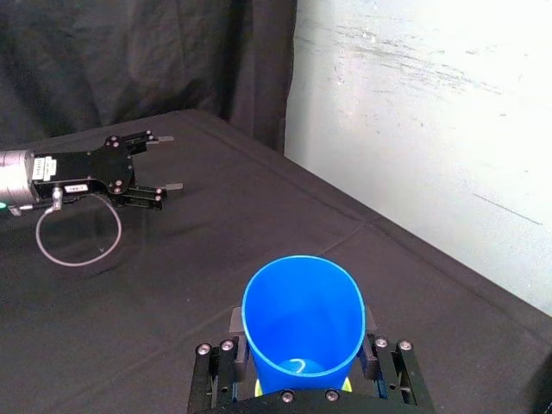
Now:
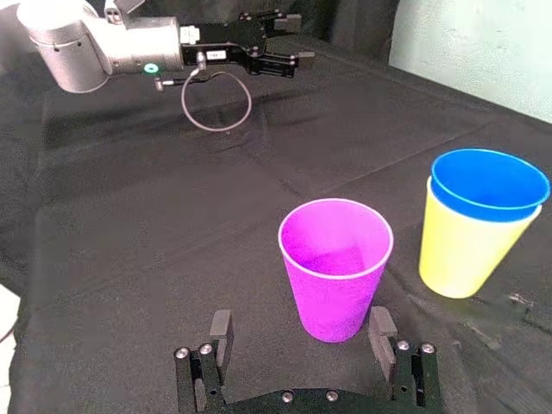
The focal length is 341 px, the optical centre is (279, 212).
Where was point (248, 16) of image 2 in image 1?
[116, 142]
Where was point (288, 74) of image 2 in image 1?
[155, 206]
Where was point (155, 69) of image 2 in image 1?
[2, 205]
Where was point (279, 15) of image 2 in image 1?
[151, 138]
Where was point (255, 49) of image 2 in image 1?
[118, 184]
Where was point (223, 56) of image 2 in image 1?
[85, 188]
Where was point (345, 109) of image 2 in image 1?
[229, 213]
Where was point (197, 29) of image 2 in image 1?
[55, 161]
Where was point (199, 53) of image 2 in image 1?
[55, 188]
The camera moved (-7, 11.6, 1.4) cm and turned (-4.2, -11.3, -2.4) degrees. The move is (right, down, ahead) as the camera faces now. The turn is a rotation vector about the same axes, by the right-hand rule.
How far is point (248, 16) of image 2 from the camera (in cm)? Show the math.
In image 1: (116, 142)
Lens distortion: small
Corrected for the turn = (116, 142) rotated by (4.2, 11.3, 2.4) degrees = (194, 116)
Shift in y = 116 - 16 = 100 px
Pixels from centre = 116 - 212 = -96 px
Depth = (focal length * move down - pixels from centre * move ahead) / shift = (341 * 11.6 - (-96) * 1.4) / 100 = (3955.6 - (-134.4)) / 100 = 4090 / 100 = 40.9 cm
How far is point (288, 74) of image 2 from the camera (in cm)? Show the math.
In image 1: (155, 206)
Lens distortion: small
Corrected for the turn = (155, 206) rotated by (4.2, 11.3, 2.4) degrees = (227, 178)
Shift in y = 178 - 74 = 104 px
Pixels from centre = 178 - 212 = -34 px
Depth = (focal length * move down - pixels from centre * move ahead) / shift = (341 * 11.6 - (-34) * 1.4) / 104 = (3955.6 - (-47.6)) / 104 = 4003.2 / 104 = 38.5 cm
